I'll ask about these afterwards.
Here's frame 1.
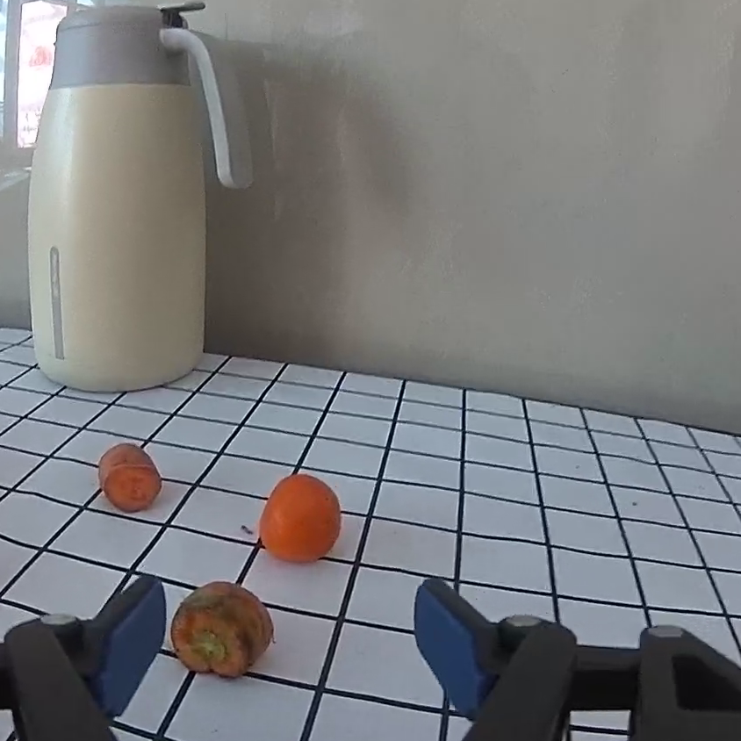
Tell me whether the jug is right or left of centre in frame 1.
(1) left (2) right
1

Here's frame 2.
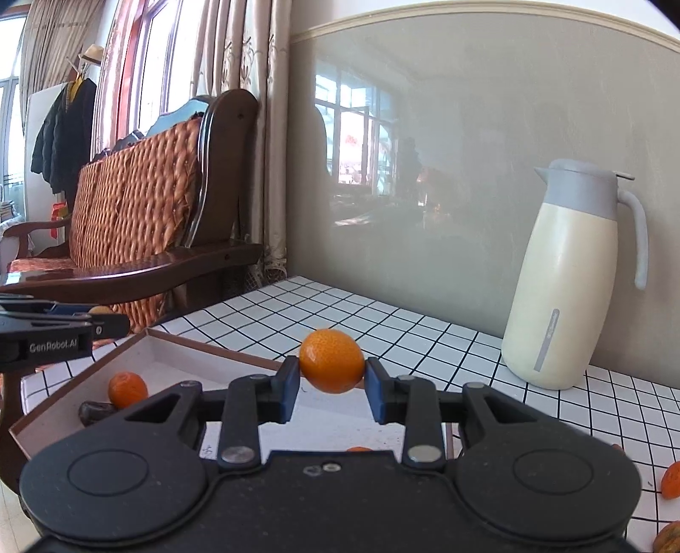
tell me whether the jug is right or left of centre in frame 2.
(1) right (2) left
1

